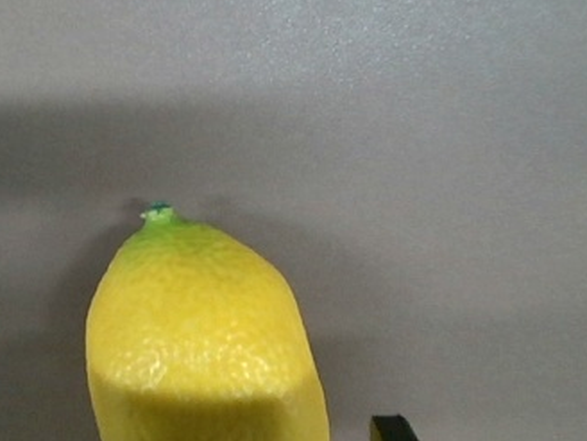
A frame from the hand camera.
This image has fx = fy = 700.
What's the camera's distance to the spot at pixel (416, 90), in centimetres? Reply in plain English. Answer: The depth is 20.9 centimetres.
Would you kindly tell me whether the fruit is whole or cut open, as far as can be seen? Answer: The visible part of the fruit is whole and uncut.
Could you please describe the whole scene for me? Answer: A yellow lemon with a greenish stem end is on a plain grey surface, and its lower part runs out of the frame. Soft shadows fall across the surface and over part of the fruit. A small dark object, possibly the tip of a gripper, pokes in at the bottom edge.
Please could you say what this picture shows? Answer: The picture shows a close view of a lemon on a grey surface, with a small dark object at the bottom edge.
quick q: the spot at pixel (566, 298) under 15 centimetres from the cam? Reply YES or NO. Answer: NO
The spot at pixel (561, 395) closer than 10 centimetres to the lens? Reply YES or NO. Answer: NO
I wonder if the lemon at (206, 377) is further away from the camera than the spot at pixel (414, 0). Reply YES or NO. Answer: NO
